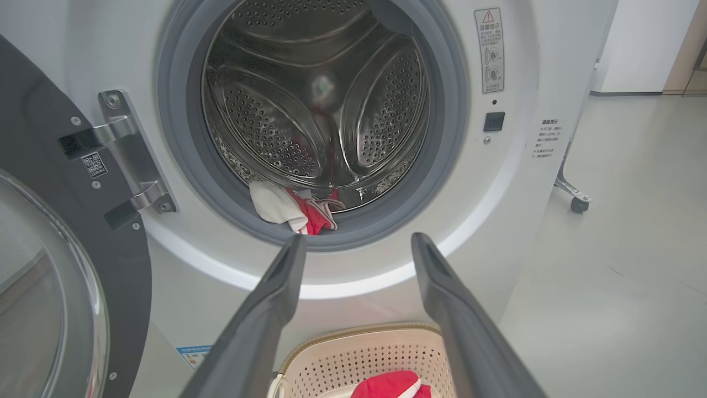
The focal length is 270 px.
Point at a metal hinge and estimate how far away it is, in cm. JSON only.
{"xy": [119, 136], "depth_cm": 26.0}
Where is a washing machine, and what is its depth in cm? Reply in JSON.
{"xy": [170, 130], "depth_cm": 28.3}
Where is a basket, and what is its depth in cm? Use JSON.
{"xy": [352, 354], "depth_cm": 46.9}
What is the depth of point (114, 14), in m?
0.221
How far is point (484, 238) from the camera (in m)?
0.385
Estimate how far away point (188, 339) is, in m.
0.442
